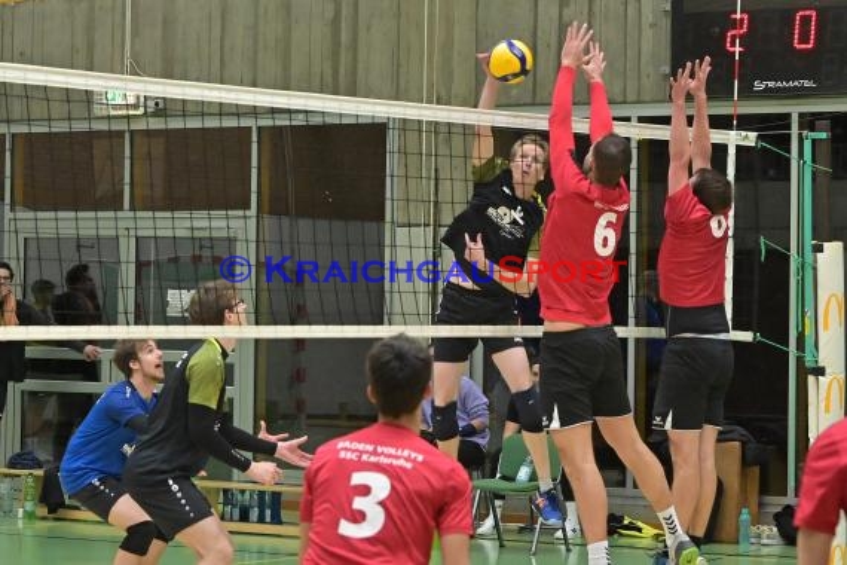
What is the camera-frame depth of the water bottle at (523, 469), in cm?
1311.7
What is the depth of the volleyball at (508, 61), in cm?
918.8
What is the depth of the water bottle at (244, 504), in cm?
1427.3
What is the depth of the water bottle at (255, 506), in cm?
1421.5
